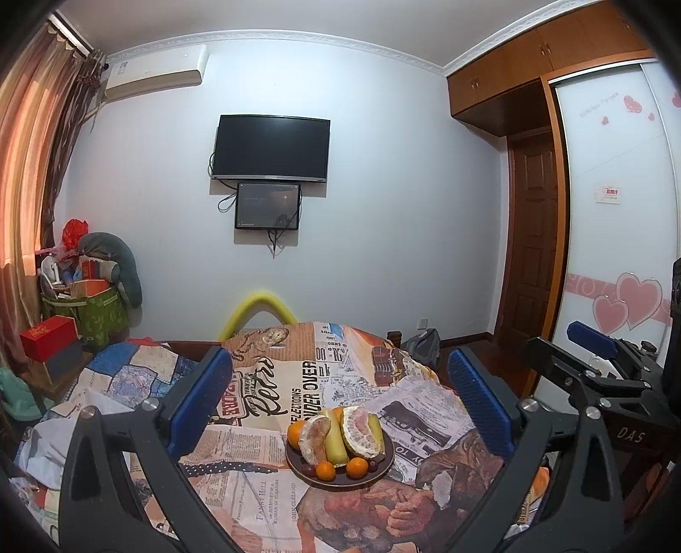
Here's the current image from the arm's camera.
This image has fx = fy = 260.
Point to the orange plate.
This image doesn't seem to have an orange plate in it.
Find a dark plate. Give the pixel, then the depth in feet.
column 297, row 466, 1.1 feet
Of the spot at column 190, row 301 and the spot at column 464, row 336, which sits deeper in the scene?
The spot at column 464, row 336.
